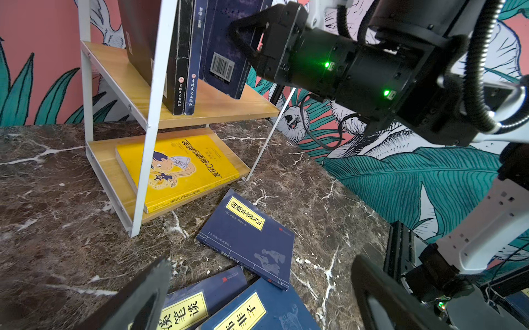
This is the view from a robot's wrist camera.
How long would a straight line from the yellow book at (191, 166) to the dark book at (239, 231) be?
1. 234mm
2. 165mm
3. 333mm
2.

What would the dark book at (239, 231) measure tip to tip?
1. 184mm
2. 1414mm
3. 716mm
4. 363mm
1.

